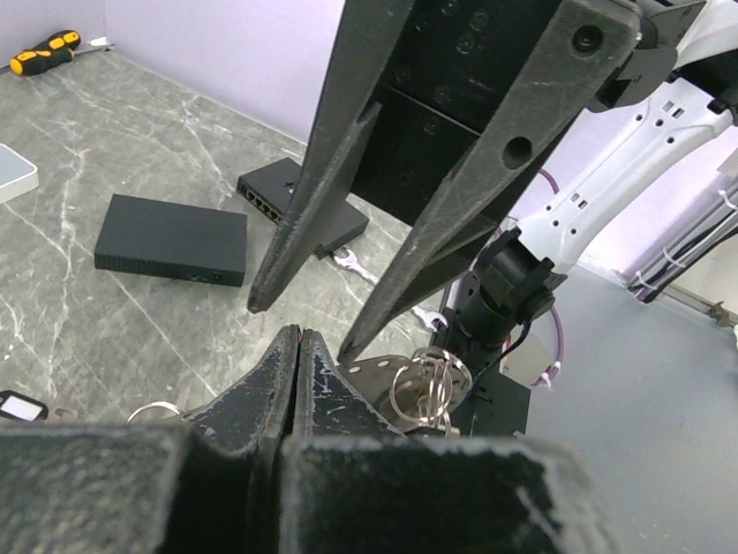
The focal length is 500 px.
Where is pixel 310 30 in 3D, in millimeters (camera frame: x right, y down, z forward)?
(-89, -374, 750)

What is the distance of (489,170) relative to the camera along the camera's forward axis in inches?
5.76

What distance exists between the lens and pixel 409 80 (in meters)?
0.164

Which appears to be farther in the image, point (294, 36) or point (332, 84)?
point (294, 36)

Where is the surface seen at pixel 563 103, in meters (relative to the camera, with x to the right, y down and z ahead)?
(0.052, -0.047, 0.139)

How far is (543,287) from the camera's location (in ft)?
1.727

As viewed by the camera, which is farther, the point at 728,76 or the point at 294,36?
the point at 294,36

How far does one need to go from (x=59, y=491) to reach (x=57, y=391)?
0.465 meters

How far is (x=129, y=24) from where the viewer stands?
82.2 centimetres

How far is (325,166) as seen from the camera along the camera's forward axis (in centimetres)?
15.2

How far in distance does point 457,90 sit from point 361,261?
0.503m

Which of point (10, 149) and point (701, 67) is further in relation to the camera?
point (10, 149)

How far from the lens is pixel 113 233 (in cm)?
51.6

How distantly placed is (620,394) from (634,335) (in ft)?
0.438

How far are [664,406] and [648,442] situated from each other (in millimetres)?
78

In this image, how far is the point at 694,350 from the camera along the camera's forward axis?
78.6cm

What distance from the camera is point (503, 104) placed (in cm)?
14.2
